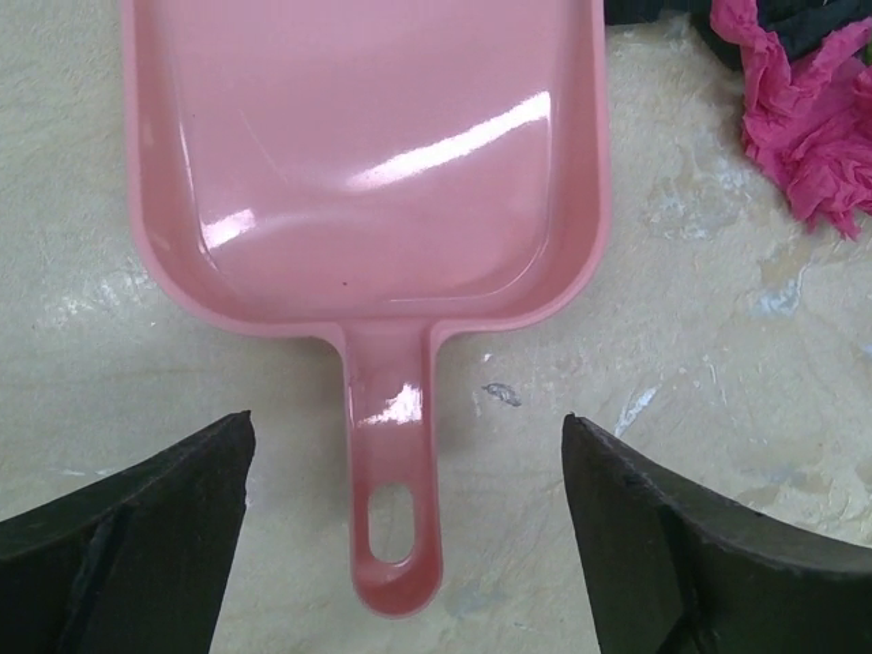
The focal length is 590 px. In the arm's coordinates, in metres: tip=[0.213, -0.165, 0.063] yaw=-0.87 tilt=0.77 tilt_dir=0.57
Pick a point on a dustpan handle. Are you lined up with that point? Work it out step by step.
Dustpan handle: at (397, 477)
Spot straight below the gripper: (399, 408)
Offset right in the picture ≈ 0.000 m
Offset up in the picture ≈ -0.021 m
Picture right, in the arm's axes = (cos(yaw), sin(yaw)) = (cos(-0.87), sin(-0.87)) = (0.645, -0.764)
Picture up, in the arm's axes = (-sin(yaw), cos(yaw)) = (0.764, 0.645)
Move = offset right × picture right + offset up × picture up = 0.000 × (0.645, -0.764) + (-0.021) × (0.764, 0.645) = (-0.016, -0.014) m
New position = tip + move = (0.213, -0.165) + (-0.016, -0.014) = (0.197, -0.179) m
Distance to move = √((-0.016)² + (-0.014)²) = 0.021 m
Lined up (within 0.02 m)? 0.021 ≥ 0.02, so no
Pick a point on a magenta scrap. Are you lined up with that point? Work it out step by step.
Magenta scrap: at (860, 123)
Spot straight below the gripper: (399, 408)
Offset right in the picture ≈ 0.162 m
Offset up in the picture ≈ 0.095 m
Picture right, in the arm's axes = (cos(yaw), sin(yaw)) = (cos(-0.87), sin(-0.87)) = (0.645, -0.764)
Picture up, in the arm's axes = (-sin(yaw), cos(yaw)) = (0.764, 0.645)
Move = offset right × picture right + offset up × picture up = 0.162 × (0.645, -0.764) + 0.095 × (0.764, 0.645) = (0.177, -0.062) m
New position = tip + move = (0.213, -0.165) + (0.177, -0.062) = (0.390, -0.227) m
Distance to move = √(0.177² + (-0.062)²) = 0.188 m
Lined up (within 0.02 m)? 0.188 ≥ 0.02, so no
